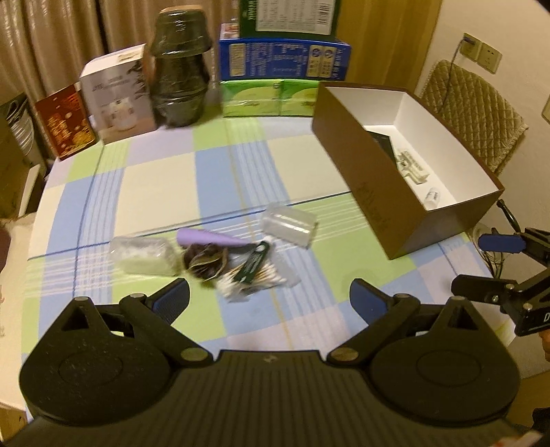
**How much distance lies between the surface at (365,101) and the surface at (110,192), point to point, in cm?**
57.0

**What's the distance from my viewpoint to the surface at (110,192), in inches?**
16.0

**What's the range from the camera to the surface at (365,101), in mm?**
515

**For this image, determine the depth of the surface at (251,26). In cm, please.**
39.6

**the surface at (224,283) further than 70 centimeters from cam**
No

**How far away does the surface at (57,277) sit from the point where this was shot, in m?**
0.297

